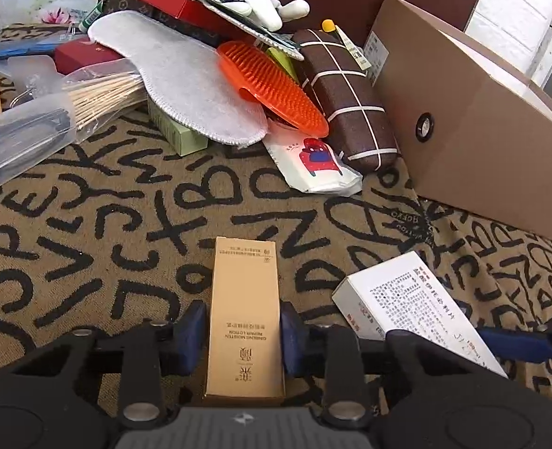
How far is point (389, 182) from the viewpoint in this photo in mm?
287

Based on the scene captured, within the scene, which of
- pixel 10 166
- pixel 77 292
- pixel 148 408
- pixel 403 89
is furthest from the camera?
pixel 403 89

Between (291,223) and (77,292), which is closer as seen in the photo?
(77,292)

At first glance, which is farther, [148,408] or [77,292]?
[77,292]

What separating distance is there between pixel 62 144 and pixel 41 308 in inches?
4.97

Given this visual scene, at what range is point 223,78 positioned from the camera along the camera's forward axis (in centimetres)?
25.5

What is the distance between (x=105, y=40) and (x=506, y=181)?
0.380 m

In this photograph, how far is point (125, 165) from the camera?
0.217 m

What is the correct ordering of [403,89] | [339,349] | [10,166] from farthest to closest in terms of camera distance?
[403,89], [10,166], [339,349]

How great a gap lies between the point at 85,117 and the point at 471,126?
28.6cm

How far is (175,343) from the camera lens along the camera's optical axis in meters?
0.095

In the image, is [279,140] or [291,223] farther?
[279,140]

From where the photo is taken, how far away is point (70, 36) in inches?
11.51

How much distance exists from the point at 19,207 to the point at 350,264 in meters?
0.206

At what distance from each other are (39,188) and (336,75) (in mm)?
250

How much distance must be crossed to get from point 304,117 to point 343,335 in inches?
7.47

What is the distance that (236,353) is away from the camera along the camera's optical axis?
123 millimetres

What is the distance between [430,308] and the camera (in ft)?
0.591

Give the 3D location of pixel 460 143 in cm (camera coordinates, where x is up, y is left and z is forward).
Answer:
(6.2, -14.3, 23.7)

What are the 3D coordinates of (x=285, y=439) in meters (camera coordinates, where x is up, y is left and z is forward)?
(-0.038, -0.002, 0.054)

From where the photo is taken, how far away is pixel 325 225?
0.230 meters

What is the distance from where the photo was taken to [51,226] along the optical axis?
0.167 m

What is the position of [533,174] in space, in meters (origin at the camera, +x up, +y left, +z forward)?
(0.045, -0.238, 0.253)
